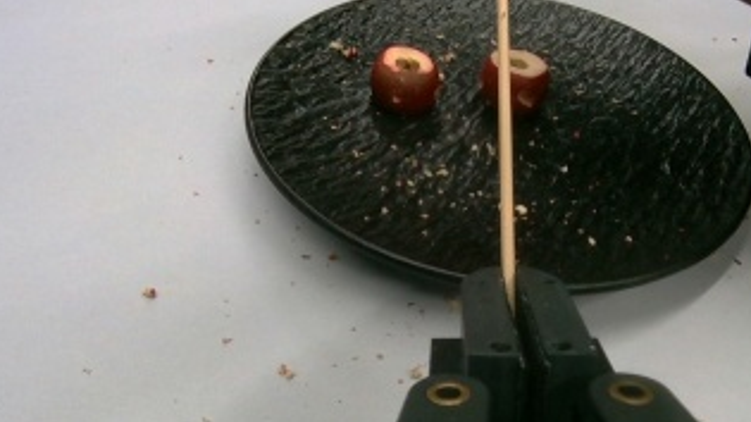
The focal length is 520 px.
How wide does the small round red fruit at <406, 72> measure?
around 28mm
